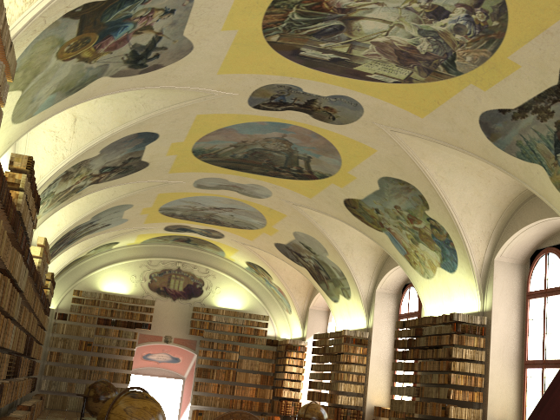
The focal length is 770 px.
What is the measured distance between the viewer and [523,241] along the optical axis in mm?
18242

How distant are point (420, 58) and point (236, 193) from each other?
12032mm

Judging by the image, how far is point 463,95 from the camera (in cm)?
1397

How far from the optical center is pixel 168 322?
3403cm

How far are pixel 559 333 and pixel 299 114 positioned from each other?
7615 mm

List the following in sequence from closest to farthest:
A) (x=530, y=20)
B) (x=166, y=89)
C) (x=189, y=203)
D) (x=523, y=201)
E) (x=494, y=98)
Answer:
(x=530, y=20)
(x=494, y=98)
(x=166, y=89)
(x=523, y=201)
(x=189, y=203)

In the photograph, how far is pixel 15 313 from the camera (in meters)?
14.9

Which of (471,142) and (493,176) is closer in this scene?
(471,142)

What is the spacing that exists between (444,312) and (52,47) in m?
13.7

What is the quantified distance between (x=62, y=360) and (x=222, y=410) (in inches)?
281

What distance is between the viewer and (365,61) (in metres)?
13.8

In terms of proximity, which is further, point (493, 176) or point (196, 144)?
point (196, 144)

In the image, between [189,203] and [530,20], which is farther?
[189,203]

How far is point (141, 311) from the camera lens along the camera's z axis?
33237mm

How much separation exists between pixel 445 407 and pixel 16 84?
40.5ft

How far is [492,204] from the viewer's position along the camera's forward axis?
18.0 meters

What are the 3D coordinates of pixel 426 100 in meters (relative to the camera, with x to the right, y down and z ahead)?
(2.82, -2.11, 14.65)

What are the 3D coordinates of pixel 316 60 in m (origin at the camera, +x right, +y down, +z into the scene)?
(0.67, -2.74, 14.00)

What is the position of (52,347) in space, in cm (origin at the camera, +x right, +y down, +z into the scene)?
(-946, 572, 3265)

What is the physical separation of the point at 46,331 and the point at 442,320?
64.6 feet

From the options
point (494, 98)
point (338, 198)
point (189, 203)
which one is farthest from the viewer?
point (189, 203)

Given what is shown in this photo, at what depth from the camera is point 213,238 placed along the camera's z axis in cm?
3202

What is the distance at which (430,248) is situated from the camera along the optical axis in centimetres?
2021
